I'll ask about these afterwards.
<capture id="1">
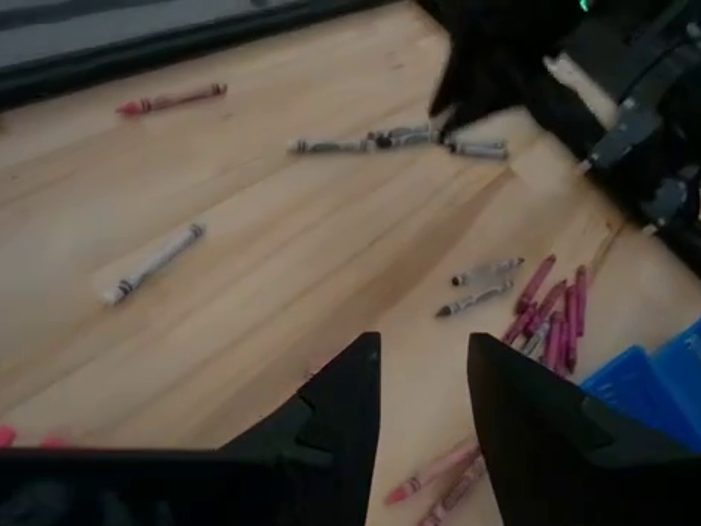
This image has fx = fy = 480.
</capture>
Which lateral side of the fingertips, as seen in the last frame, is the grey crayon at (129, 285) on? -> Left
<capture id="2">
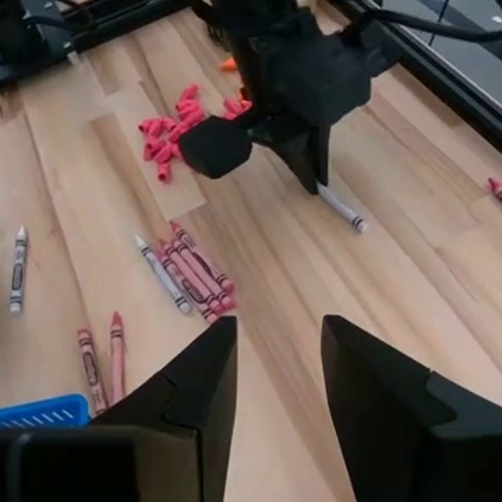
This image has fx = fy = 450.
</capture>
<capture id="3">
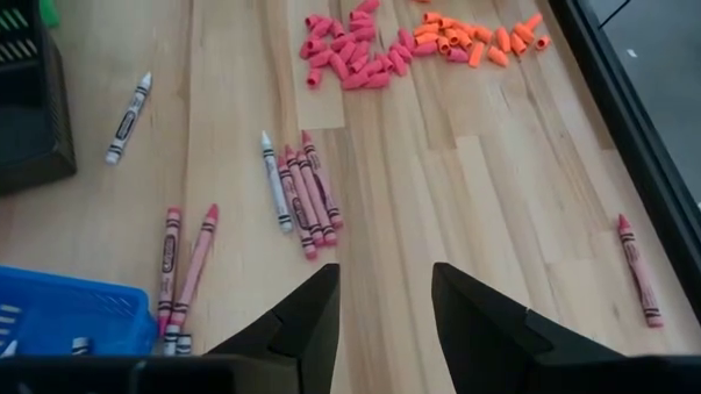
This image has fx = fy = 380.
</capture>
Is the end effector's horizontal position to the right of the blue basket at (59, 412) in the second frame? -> Yep
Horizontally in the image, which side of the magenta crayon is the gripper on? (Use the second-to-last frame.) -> Right
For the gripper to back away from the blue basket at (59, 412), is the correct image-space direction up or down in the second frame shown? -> Up
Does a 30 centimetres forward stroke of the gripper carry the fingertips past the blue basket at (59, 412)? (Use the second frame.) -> Yep
